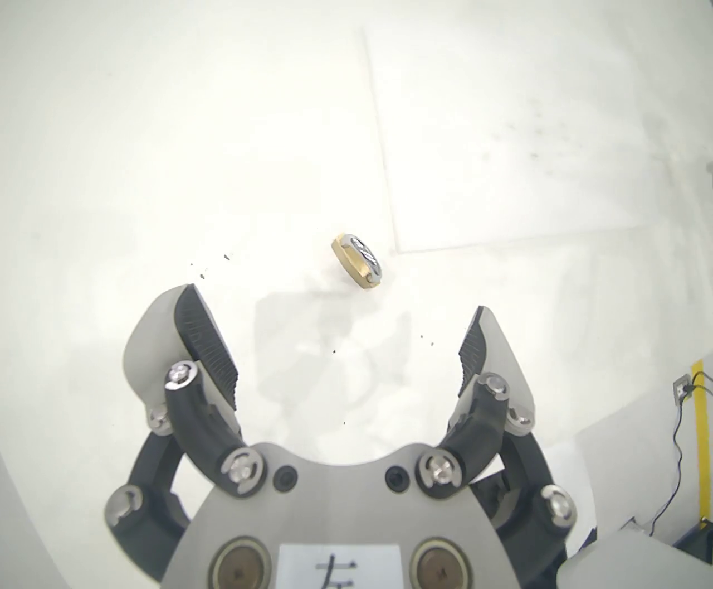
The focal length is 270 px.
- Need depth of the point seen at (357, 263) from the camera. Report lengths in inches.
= 7.5
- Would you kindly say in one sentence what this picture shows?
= It shows an open robotic gripper above a white surface with a small gold and silver object on it.
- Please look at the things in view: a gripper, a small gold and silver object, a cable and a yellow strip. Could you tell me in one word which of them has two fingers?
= Gripper
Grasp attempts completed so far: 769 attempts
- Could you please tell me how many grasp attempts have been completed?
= 769 attempts
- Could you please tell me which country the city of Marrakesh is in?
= Marrakesh is in Morocco.
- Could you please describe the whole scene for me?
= A two-fingered robotic gripper with grey and black parts reaches over a white surface. A small gold and silver object lies between and just beyond its open fingers, with a few dark specks scattered nearby. At the right edge there is a dark cable and a yellow strip.
